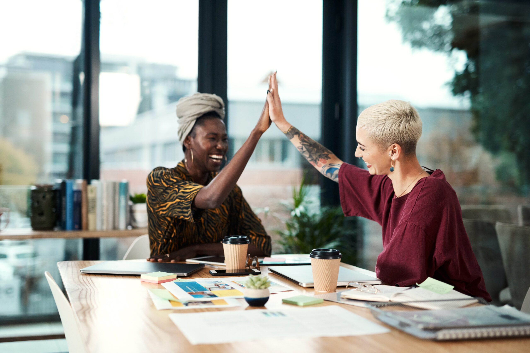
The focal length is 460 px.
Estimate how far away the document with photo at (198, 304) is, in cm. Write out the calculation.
Endpoints: (151, 299), (236, 299)
Physical span ≈ 21.4 cm
Apparent span = 236 − 151 = 85 px
Distance from the camera = focal length × physical span / apparent span = 460 × 21.4 / 85 = 115.8 cm
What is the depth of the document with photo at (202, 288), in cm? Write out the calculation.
Endpoints: (168, 290), (240, 291)
Physical span ≈ 20.4 cm
Apparent span = √((240 − 168)² + (291 − 290)²) = 72 px
Distance from the camera = focal length × physical span / apparent span = 460 × 20.4 / 72 = 130.3 cm
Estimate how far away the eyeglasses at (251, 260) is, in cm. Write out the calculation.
Endpoints: (249, 254), (249, 268)
Physical span ≈ 5.3 cm
Apparent span = 268 − 254 = 14 px
Distance from the camera = focal length × physical span / apparent span = 460 × 5.3 / 14 = 174.1 cm
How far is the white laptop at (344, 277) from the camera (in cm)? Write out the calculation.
Endpoints: (269, 266), (380, 283)
Physical span ≈ 37.0 cm
Apparent span = √((380 − 269)² + (283 − 266)²) = 112 px
Distance from the camera = focal length × physical span / apparent span = 460 × 37.0 / 112 = 152.0 cm
